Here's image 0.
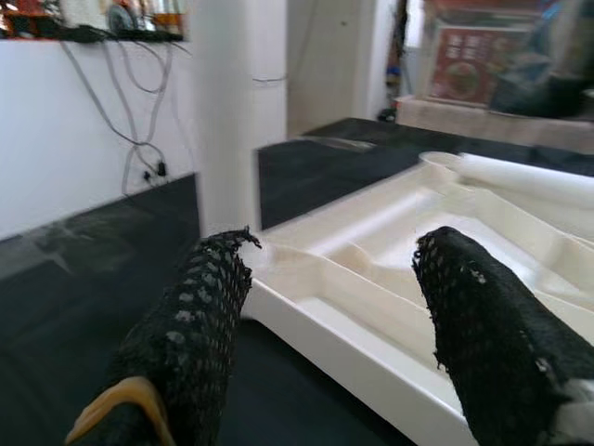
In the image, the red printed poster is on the right.
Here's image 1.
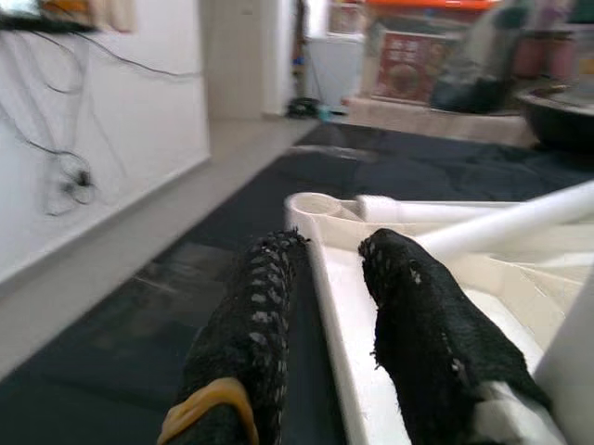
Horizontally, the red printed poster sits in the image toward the right.
